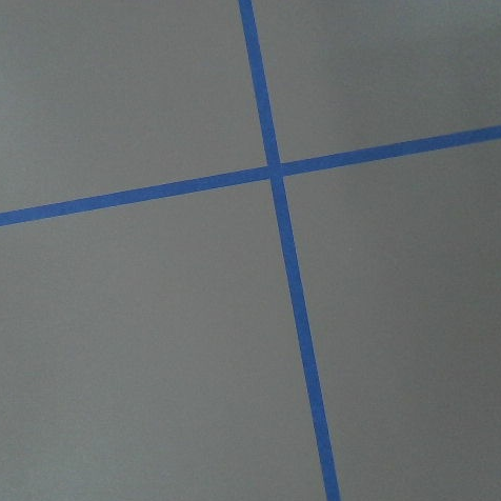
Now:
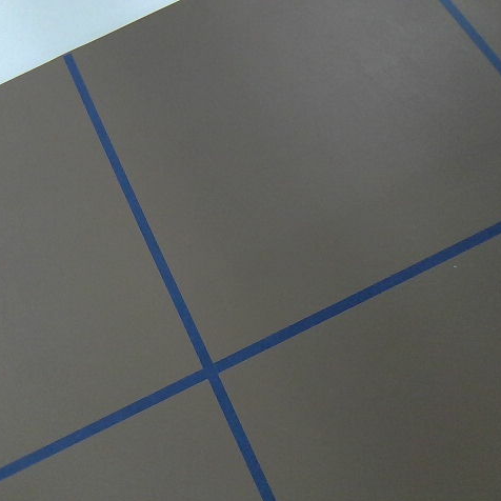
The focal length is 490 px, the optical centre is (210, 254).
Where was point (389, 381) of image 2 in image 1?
[474, 239]
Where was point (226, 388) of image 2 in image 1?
[288, 196]
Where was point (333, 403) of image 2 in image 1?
[403, 244]
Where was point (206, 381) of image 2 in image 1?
[267, 181]
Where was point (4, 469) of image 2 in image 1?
[9, 215]
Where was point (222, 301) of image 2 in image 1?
[311, 94]
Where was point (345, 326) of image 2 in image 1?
[447, 165]
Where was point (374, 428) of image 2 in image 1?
[439, 283]
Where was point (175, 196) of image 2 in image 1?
out of view
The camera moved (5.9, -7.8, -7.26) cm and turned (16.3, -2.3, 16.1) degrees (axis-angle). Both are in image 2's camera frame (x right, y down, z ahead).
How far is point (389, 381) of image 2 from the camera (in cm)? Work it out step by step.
In image 1: (474, 239)
Lens distortion: small
With the camera's turn undone = (474, 239) rotated by (-16.3, 2.3, -16.1) degrees = (507, 301)
Shift in x = 507 − 389 = 118 px
Pixels from centre = 507 − 210 = 297 px
Depth = (focal length × move right − pixels from centre × move ahead) / shift = (490 × 5.9 − 297 × (-7.26)) / 118 = (2891 − (-2156.22)) / 118 = 5047.22 / 118 = 42.8 cm
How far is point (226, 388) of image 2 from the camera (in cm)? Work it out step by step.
In image 1: (288, 196)
Lens distortion: small
With the camera's turn undone = (288, 196) rotated by (-16.3, 2.3, -16.1) degrees = (309, 312)
Shift in x = 309 − 226 = 83 px
Pixels from centre = 309 − 210 = 99 px
Depth = (focal length × move right − pixels from centre × move ahead) / shift = (490 × 5.9 − 99 × (-7.26)) / 83 = (2891 − (-718.74)) / 83 = 3609.74 / 83 = 43.5 cm
